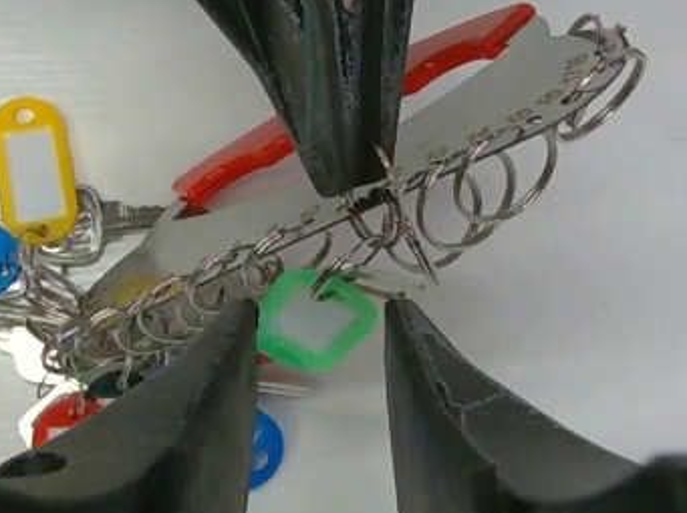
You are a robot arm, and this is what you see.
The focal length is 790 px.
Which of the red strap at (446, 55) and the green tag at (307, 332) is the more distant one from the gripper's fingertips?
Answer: red strap
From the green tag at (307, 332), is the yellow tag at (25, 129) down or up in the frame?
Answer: up
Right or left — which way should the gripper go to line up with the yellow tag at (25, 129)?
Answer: left
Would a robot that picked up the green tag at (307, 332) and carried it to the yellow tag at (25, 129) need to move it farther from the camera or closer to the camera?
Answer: farther
